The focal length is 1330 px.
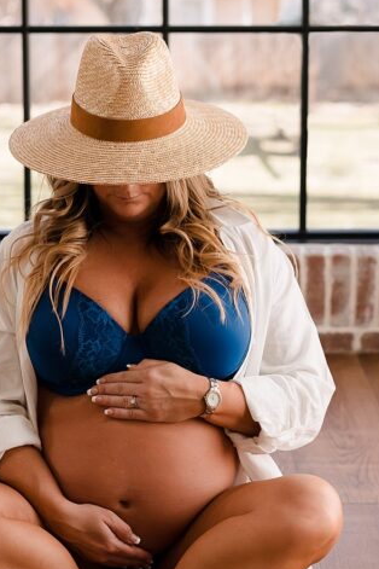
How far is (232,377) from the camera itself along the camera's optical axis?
2.60 meters

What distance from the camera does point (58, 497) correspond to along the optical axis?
8.19 feet

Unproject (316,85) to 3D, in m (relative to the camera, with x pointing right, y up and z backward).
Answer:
(0.63, 0.99, -6.57)

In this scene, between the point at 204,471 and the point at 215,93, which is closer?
the point at 204,471

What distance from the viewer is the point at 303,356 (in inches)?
106

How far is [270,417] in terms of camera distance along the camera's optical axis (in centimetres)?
254

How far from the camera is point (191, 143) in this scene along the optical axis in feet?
8.30

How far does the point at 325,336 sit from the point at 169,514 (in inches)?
85.7

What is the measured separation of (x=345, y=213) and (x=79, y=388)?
146 inches

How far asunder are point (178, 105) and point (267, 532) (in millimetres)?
822

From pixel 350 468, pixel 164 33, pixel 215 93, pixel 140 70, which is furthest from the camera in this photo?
pixel 215 93

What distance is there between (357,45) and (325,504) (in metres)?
4.25

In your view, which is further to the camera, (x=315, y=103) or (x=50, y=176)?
(x=315, y=103)

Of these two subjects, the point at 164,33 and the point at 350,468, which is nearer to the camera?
the point at 350,468

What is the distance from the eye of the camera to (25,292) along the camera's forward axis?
2.53m

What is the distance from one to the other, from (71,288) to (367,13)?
16.3 ft

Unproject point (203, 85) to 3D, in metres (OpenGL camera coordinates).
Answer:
(0.06, 0.85, -5.62)

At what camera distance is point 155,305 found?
253 centimetres

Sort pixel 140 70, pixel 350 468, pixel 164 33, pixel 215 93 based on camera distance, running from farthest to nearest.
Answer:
pixel 215 93
pixel 164 33
pixel 350 468
pixel 140 70

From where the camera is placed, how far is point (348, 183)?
622 cm

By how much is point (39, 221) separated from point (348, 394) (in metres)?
1.79

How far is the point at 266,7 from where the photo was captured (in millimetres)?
5793

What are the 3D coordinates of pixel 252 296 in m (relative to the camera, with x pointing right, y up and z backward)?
(0.12, -0.02, -2.61)
